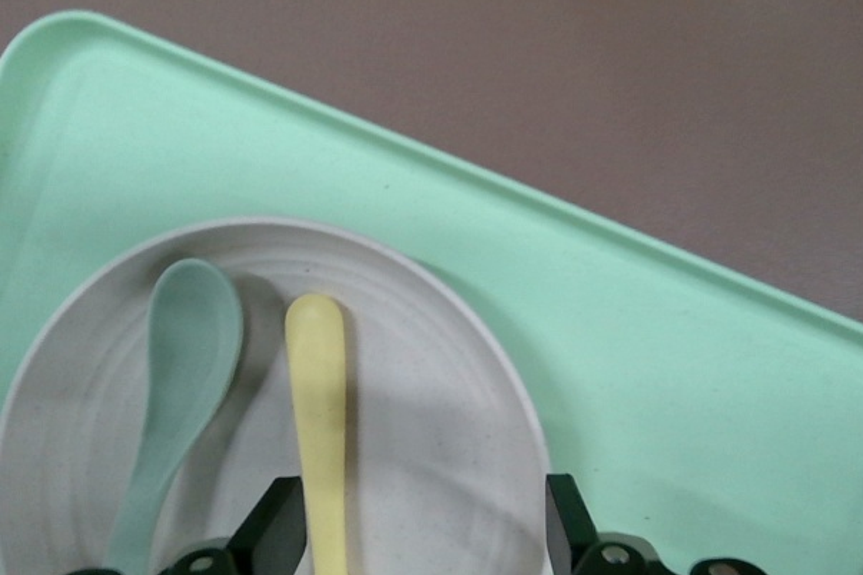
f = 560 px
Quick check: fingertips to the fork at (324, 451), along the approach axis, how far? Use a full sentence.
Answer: For the fingertips to be even with the fork at (324, 451), the arm must advance 3.8 cm.
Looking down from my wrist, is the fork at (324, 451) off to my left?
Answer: Yes
